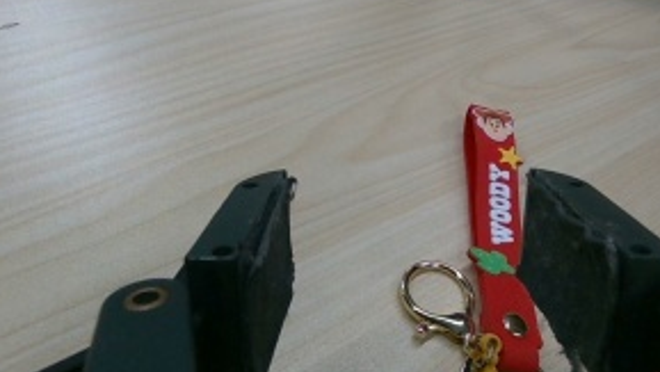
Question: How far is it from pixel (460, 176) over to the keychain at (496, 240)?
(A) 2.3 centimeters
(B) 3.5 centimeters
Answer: (B)

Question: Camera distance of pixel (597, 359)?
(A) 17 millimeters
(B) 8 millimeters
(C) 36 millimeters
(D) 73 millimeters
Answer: (D)

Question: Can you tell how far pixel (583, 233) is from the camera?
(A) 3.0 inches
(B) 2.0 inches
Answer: (A)

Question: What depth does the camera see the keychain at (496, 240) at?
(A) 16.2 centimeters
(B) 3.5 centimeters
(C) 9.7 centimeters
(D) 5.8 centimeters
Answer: (A)

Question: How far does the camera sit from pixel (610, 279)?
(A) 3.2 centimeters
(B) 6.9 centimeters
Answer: (B)

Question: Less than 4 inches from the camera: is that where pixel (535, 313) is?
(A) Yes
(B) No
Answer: (B)

